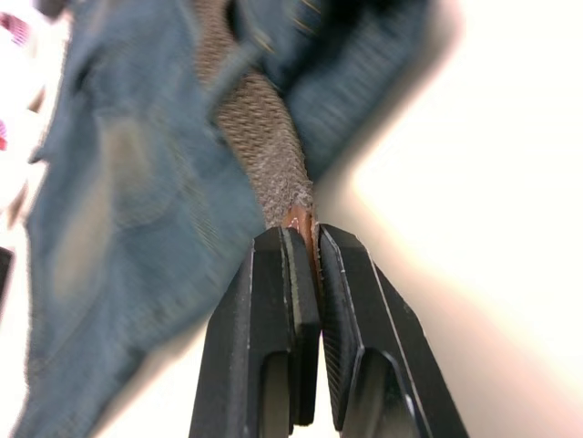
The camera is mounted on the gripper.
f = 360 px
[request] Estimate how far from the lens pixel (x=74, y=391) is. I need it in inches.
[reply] approximately 8 in
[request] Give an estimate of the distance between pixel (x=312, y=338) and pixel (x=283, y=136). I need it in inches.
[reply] approximately 3 in
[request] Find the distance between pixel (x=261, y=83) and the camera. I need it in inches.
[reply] approximately 5 in
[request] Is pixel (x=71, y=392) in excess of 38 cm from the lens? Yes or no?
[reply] no
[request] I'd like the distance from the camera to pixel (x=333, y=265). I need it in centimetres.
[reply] approximately 7 cm
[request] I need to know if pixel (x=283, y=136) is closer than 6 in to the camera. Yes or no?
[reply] yes
